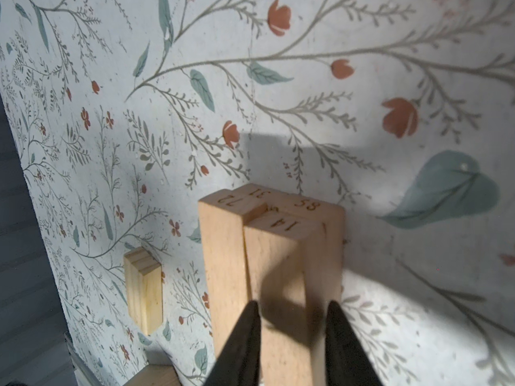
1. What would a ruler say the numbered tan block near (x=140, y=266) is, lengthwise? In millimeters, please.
66 mm.
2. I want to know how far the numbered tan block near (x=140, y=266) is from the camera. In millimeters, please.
200 mm.
